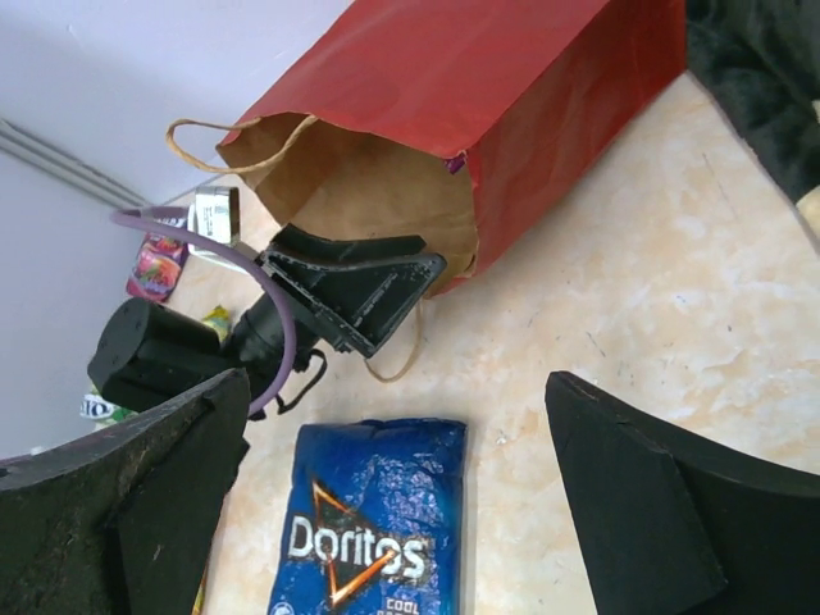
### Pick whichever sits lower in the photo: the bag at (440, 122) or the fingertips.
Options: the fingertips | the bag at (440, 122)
the fingertips

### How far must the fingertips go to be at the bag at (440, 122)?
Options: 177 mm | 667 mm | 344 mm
177 mm

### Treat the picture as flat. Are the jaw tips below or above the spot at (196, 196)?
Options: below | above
below

